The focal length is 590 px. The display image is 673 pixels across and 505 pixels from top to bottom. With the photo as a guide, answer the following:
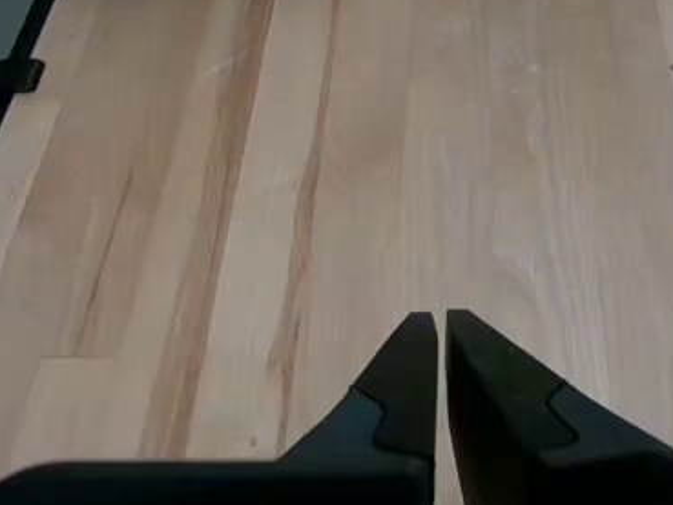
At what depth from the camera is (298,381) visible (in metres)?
0.277

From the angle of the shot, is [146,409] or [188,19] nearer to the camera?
[146,409]

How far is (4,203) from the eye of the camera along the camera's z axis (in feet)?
1.238

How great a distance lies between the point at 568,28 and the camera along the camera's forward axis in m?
0.323

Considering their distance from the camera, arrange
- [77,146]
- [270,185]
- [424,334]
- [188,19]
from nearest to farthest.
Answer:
[424,334] → [270,185] → [77,146] → [188,19]

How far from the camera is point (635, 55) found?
303 mm

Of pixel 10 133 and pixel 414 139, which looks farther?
pixel 10 133

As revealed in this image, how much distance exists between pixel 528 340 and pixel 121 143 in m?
0.270

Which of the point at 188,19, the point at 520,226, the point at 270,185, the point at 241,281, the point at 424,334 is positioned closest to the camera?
the point at 424,334

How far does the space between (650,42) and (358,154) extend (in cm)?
17.0

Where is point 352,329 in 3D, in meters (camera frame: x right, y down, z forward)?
(0.008, 0.036, 0.281)

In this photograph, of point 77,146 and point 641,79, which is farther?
point 77,146

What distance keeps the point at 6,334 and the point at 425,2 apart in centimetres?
31.0

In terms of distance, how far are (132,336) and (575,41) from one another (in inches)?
11.33

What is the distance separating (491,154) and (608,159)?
58 mm

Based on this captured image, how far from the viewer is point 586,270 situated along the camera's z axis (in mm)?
262

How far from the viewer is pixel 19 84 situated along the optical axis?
0.419m

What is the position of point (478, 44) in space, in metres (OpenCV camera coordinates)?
(0.083, -0.121, 0.333)

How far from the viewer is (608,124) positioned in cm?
29.0

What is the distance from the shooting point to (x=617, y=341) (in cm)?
24.6

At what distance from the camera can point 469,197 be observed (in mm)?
294

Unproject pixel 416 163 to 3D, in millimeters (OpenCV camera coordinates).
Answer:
(43, -48, 311)

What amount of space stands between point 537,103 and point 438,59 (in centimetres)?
6.5
